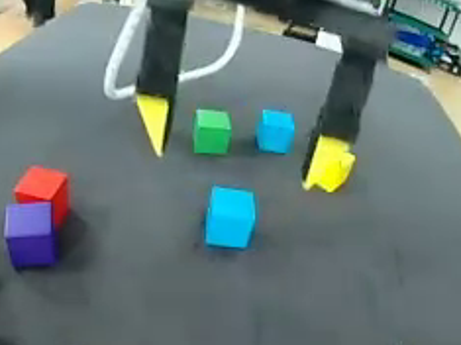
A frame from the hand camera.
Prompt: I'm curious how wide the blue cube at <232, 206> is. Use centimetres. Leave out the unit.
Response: 3.2

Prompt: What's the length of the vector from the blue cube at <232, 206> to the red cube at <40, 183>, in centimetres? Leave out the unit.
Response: 13.6

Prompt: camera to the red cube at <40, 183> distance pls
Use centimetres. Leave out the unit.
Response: 25.9

